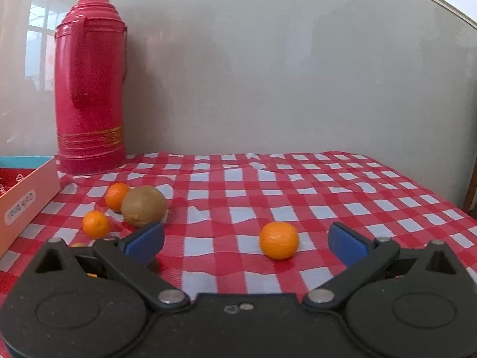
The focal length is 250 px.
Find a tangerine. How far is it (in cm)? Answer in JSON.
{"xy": [279, 237], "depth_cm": 22.3}
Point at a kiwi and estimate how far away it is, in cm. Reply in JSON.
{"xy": [144, 205], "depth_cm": 25.5}
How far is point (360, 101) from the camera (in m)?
0.585
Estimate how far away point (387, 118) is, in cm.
60.9
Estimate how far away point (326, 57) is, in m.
0.542
